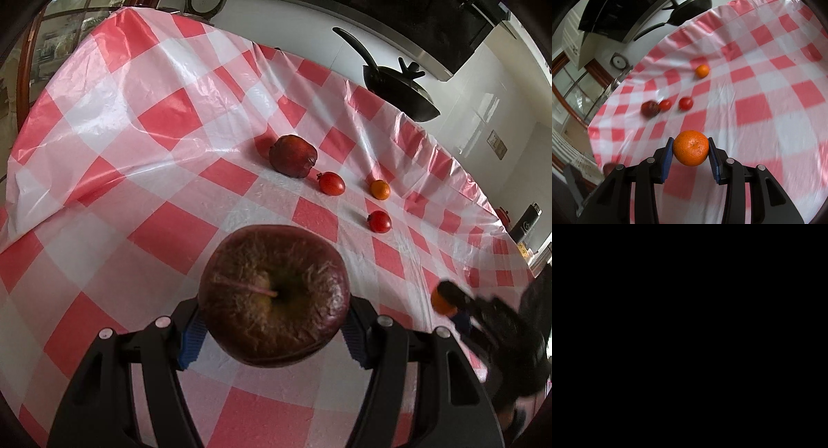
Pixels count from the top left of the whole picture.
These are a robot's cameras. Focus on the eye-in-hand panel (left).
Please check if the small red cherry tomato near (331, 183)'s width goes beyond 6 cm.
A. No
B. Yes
A.
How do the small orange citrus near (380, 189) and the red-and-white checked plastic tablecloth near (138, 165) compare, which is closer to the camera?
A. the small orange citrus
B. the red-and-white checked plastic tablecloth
B.
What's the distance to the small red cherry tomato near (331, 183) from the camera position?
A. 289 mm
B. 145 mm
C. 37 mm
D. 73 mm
A.
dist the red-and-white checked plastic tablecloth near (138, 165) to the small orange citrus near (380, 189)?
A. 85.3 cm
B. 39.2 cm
B.
